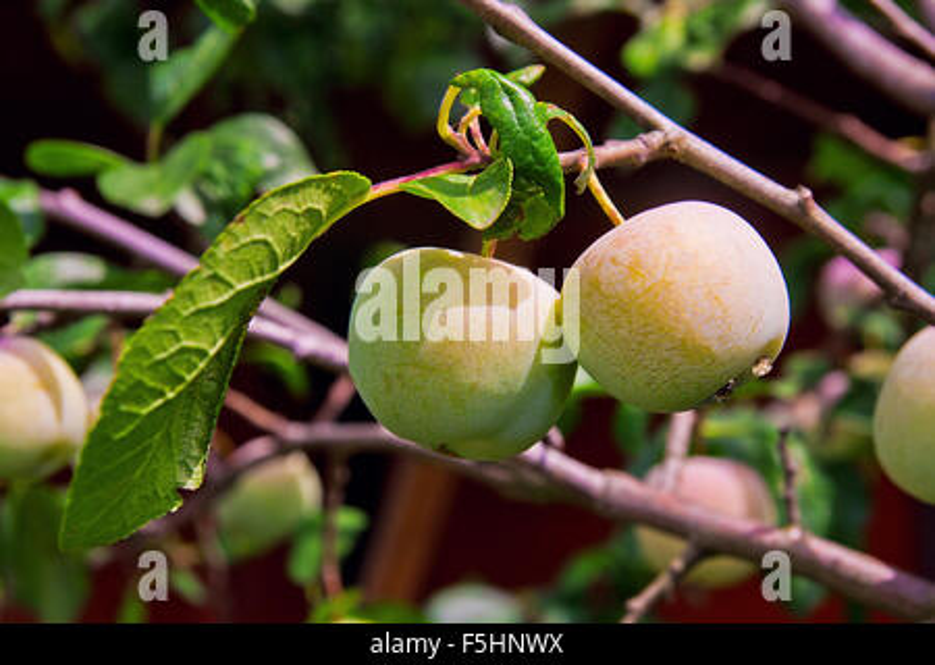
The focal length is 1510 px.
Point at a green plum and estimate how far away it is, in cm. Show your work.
Position in the image: (460, 352)
Endpoints: (358, 291), (559, 412)
Apparent size = √((559 − 358)² + (412 − 291)²) = 235 px
Physical size ≈ 4.2 cm
Depth = focal length × physical size ÷ apparent size = 1510 × 4.2 ÷ 235 = 27.0 cm
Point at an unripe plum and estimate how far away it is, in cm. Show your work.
Position in the image: (676, 306)
Endpoints: (568, 337), (782, 275)
Apparent size = √((782 − 568)² + (337 − 275)²) = 223 px
Physical size ≈ 3.9 cm
Depth = focal length × physical size ÷ apparent size = 1510 × 3.9 ÷ 223 = 26.4 cm
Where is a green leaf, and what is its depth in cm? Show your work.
Position in the image: (190, 364)
Endpoints: (73, 547), (331, 173)
Apparent size = √((331 − 73)² + (547 − 173)²) = 454 px
Physical size ≈ 7.4 cm
Depth = focal length × physical size ÷ apparent size = 1510 × 7.4 ÷ 454 = 24.6 cm
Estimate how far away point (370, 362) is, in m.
0.274
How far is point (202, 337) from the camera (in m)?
0.246
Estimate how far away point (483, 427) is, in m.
0.274
